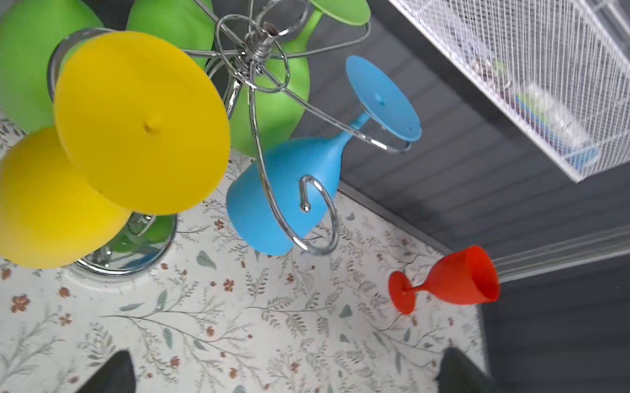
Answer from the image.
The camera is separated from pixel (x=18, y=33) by 210 millimetres.
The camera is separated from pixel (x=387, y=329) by 689 millimetres.
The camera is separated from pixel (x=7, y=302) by 357 millimetres.
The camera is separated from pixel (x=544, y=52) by 416 millimetres.
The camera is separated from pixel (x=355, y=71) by 267 millimetres.
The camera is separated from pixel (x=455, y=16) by 341 millimetres.
